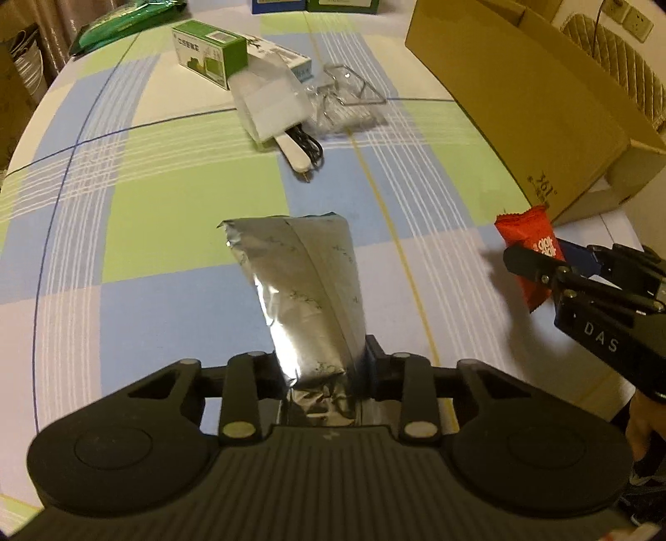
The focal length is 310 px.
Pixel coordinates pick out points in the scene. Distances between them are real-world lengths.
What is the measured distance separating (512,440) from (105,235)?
268 millimetres

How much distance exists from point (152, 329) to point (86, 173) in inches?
7.21

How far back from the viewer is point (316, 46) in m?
0.338

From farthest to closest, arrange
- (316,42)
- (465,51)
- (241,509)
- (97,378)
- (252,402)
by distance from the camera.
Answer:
(316,42) > (465,51) > (97,378) > (252,402) > (241,509)

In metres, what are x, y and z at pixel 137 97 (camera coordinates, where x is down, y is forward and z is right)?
(-0.194, 0.269, -0.223)

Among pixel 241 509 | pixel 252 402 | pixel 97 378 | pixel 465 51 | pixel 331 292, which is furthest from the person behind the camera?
pixel 465 51

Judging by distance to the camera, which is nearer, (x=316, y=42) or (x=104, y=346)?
(x=104, y=346)

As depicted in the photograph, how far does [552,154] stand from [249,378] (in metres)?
0.288

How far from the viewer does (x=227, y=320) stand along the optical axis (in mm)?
184

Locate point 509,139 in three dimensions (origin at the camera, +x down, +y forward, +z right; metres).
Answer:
(-0.129, 0.261, 0.182)

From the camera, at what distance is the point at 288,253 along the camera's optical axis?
0.131m

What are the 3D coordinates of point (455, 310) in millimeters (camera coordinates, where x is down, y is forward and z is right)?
(31, 204, 87)

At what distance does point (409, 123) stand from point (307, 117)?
0.114 meters

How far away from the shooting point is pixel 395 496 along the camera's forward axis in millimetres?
42

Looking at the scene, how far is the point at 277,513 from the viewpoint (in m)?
0.038

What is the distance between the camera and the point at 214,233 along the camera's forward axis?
0.687ft

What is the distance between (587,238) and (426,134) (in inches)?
8.50

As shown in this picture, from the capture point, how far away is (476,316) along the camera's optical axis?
8.04 inches

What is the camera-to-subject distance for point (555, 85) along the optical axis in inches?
7.04

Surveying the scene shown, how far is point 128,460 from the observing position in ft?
0.138

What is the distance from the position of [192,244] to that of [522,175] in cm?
30.3

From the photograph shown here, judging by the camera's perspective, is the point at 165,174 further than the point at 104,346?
Yes

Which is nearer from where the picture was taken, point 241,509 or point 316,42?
point 241,509
